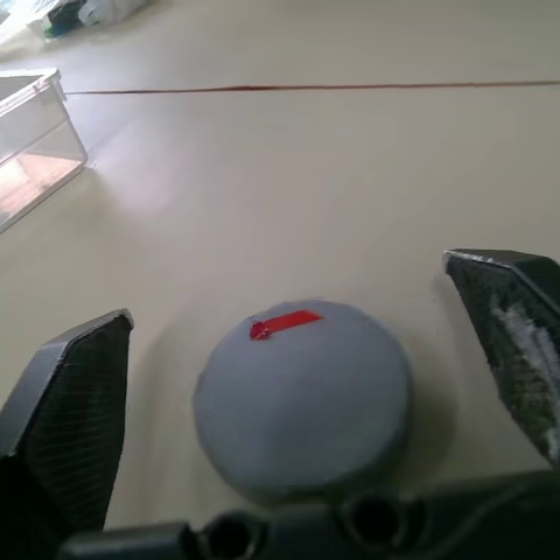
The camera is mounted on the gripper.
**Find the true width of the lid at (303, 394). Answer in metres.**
The physical width of the lid at (303, 394) comes out to 0.043 m.

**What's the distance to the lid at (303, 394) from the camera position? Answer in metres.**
The distance from the camera to the lid at (303, 394) is 0.085 m.

